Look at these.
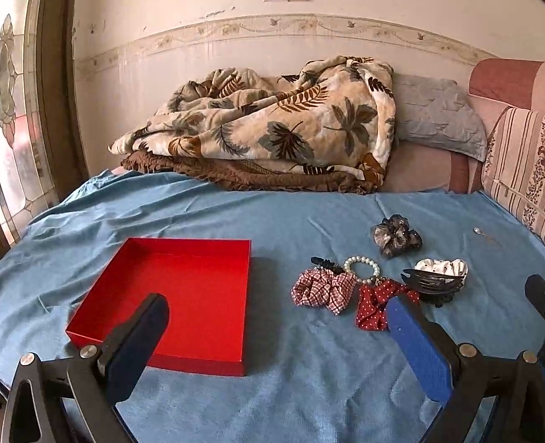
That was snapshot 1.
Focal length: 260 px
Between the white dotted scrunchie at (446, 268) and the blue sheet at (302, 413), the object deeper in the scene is the white dotted scrunchie.
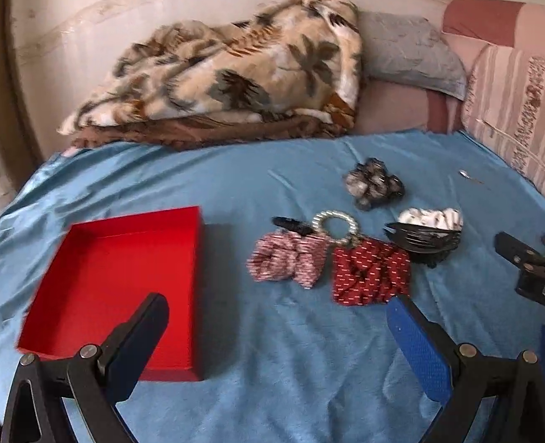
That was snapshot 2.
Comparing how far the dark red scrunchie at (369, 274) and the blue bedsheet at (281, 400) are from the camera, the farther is the dark red scrunchie.
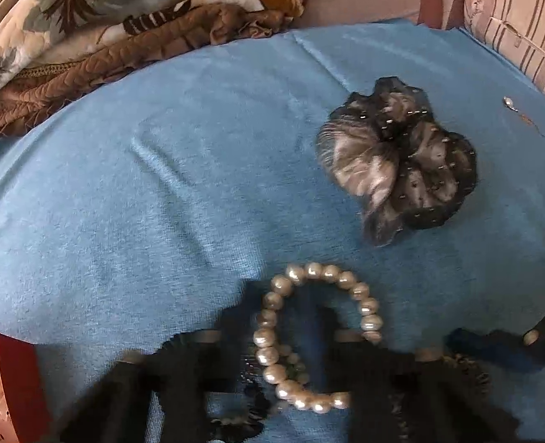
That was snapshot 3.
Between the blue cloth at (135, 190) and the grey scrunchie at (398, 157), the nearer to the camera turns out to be the grey scrunchie.
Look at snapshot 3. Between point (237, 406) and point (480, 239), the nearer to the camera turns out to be point (237, 406).
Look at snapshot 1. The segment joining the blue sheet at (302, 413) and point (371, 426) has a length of 7 centimeters.
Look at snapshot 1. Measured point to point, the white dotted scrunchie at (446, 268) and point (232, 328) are 33 centimeters apart.
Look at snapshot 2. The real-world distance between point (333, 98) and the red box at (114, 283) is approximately 60 centimeters.
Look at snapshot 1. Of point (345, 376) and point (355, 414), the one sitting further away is point (345, 376).
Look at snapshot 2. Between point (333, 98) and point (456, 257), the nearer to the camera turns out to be point (456, 257).
